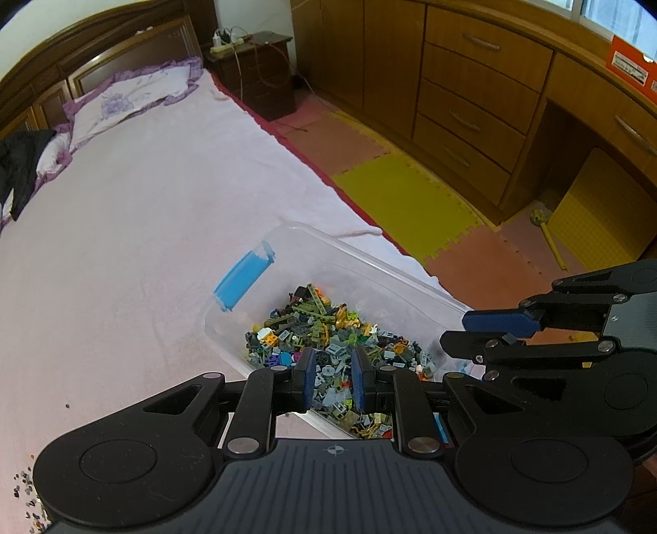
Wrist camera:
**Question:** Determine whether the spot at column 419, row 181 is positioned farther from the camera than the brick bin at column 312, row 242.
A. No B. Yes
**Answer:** B. Yes

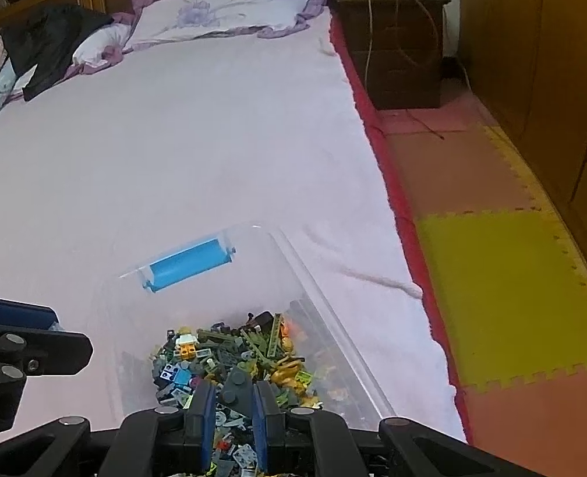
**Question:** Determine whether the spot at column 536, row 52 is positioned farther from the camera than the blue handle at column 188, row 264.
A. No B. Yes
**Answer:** B. Yes

